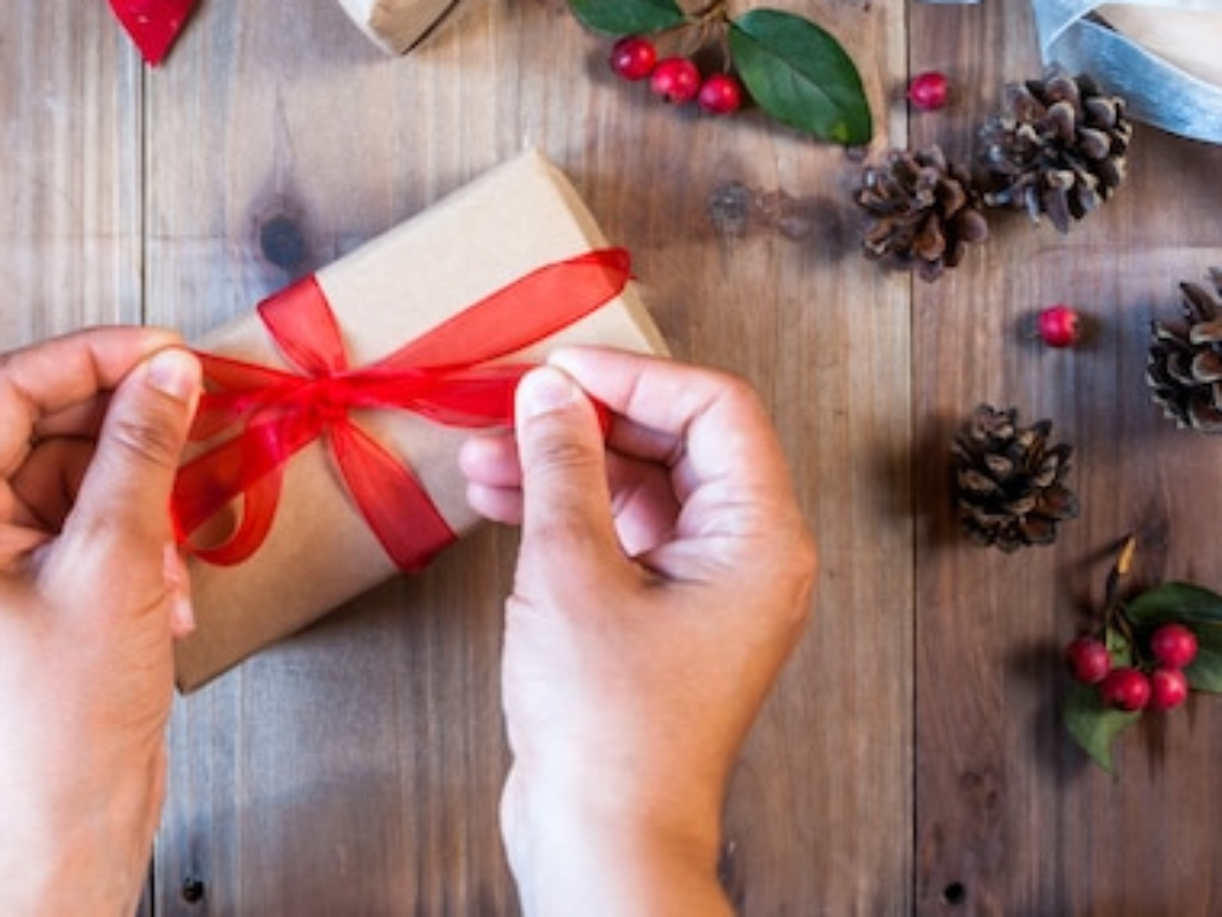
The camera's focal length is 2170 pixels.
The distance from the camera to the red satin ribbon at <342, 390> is 585mm.
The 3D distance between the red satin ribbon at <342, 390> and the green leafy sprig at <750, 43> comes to 166mm.
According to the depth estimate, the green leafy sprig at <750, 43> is 650mm from the camera.
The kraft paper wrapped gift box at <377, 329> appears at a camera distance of 594mm.
